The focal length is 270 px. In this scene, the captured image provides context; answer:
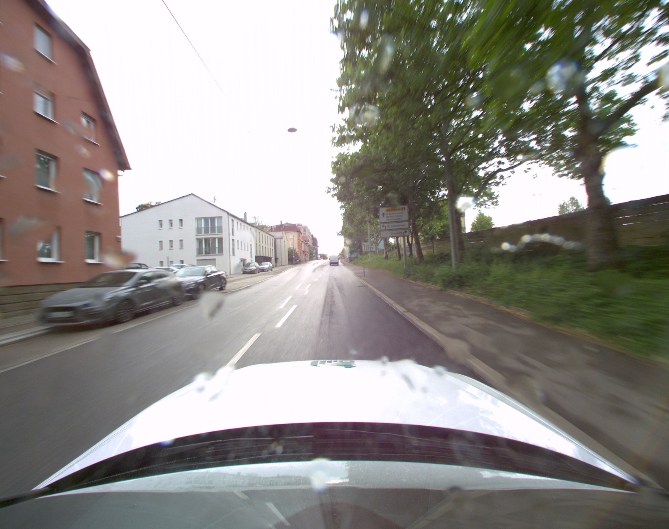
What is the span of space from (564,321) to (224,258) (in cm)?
3575

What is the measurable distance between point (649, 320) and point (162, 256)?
41.6 metres

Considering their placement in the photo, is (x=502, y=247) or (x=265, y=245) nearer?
(x=502, y=247)

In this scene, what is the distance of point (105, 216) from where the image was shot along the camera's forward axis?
1367 cm

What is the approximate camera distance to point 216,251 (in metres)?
35.6

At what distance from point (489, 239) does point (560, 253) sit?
333 centimetres

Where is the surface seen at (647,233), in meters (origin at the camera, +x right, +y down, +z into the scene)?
(9.86, -0.98, 8.77)

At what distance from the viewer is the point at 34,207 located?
1033 centimetres

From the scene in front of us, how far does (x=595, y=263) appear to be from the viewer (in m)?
6.99

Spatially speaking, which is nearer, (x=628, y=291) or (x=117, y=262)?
(x=628, y=291)

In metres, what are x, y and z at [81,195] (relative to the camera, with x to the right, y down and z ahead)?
(-11.87, -3.19, 12.37)

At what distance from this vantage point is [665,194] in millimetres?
8206

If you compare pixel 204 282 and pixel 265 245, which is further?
pixel 265 245

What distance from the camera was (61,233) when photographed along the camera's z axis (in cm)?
1141

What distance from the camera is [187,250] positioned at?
116ft

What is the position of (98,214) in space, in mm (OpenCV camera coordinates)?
(-11817, -2455, 13227)

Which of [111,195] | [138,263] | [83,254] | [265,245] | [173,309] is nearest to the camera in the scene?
[173,309]

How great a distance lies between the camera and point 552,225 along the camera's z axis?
12.3 meters

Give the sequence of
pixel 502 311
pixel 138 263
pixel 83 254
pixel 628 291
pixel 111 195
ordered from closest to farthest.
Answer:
pixel 628 291 < pixel 502 311 < pixel 83 254 < pixel 111 195 < pixel 138 263

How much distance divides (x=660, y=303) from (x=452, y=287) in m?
6.66

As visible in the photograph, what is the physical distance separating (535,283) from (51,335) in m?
11.5

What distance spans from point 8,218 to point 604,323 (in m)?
17.0

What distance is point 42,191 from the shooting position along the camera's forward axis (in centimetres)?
1065
